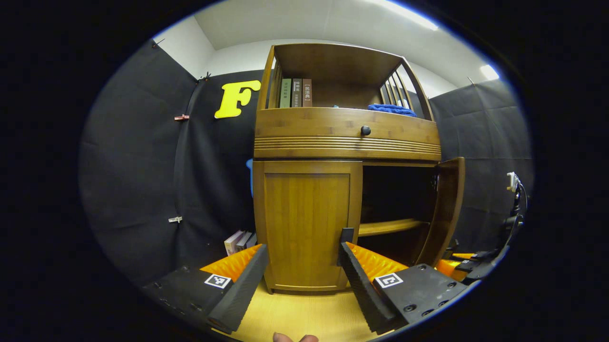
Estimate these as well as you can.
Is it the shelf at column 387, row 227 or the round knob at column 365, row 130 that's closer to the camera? Closer: the round knob
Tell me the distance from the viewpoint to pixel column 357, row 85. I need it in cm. Somewhere near 72.9 cm.
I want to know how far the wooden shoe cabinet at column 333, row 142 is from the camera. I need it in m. 0.370 m, roughly.
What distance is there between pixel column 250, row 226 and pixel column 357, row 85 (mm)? Estimated: 1170 mm.
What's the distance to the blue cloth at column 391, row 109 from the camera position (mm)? Depth: 429 mm.
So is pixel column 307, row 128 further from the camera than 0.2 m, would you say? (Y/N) Y
